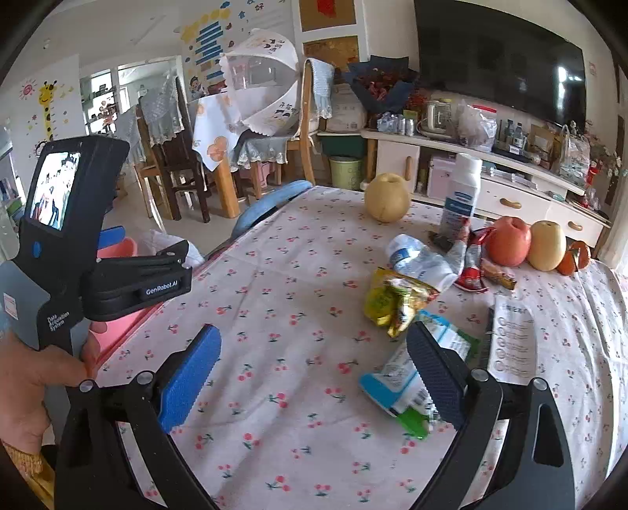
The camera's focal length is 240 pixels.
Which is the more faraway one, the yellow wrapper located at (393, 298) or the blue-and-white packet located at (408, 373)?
The yellow wrapper.

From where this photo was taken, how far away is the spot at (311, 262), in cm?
31.7 centimeters.

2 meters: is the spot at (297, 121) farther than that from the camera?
No.

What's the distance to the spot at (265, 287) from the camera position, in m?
0.285 meters.

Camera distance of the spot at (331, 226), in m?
0.386 meters.

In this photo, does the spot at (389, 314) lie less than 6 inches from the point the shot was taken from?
No.

